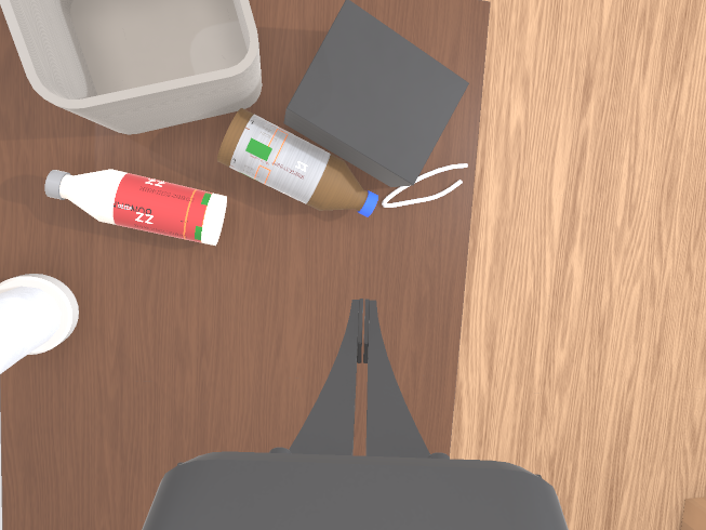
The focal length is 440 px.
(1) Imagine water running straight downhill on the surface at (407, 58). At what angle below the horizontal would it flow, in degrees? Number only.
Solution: 0
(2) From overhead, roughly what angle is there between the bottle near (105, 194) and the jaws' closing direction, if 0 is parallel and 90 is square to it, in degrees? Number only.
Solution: 12
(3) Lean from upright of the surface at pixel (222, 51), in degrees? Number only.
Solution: 90
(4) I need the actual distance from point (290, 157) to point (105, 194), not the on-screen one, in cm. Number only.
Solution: 19.4
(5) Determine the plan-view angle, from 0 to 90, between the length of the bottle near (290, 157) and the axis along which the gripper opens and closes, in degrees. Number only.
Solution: 24
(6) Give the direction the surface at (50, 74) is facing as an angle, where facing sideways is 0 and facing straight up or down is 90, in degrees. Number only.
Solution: 0
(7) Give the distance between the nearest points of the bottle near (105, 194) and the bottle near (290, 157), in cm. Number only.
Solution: 3.2
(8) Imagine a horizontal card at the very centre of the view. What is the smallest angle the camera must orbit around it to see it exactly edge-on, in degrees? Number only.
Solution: 77
